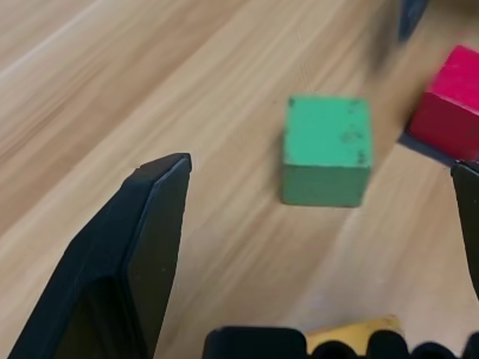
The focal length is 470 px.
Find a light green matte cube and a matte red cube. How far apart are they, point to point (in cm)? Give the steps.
Light green matte cube: at (327, 136), depth ≈ 20.8 cm
Matte red cube: at (470, 101), depth ≈ 22.3 cm
Difference in the image plane ≈ 7.1 cm
Depth difference = 22.3 - 20.8 = 1.5 cm
Total distance = √(difference in the image plane² + depth difference²) = √(7.1² + 1.5²) = 7.3 cm
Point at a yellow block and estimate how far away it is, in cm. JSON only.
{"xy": [356, 333], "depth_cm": 16.1}
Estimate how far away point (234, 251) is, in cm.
21.8
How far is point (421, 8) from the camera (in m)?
0.247
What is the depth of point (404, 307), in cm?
20.6
